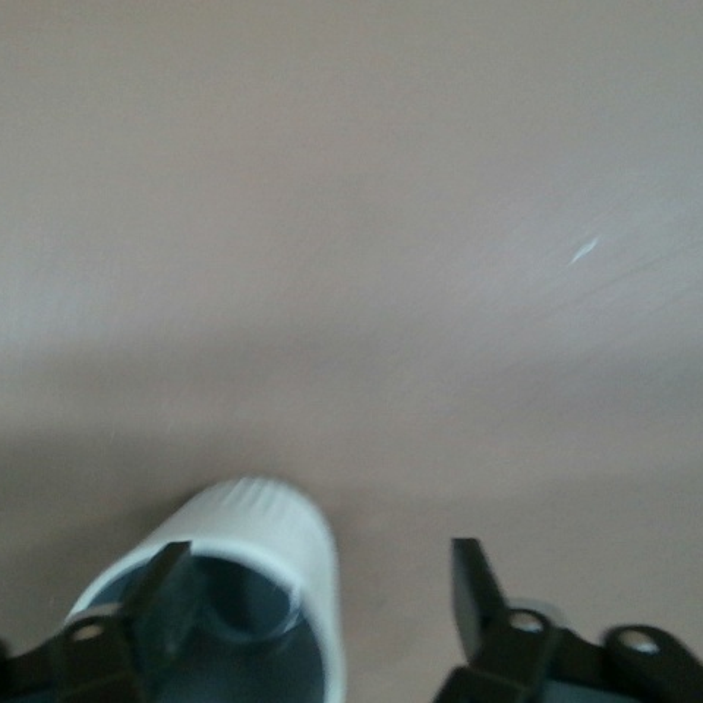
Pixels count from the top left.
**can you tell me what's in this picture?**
a hollow white cylinder-shaped object lies on a plain greyish-beige surface, with black gripper fingers at the bottom of the view.

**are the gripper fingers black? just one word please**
yes

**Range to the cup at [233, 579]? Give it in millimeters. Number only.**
235

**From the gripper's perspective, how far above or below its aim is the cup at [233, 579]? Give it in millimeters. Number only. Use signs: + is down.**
42

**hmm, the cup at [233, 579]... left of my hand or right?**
left

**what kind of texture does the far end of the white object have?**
it has a row of small ridges around its edge.

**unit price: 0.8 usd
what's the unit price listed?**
0.8 usd

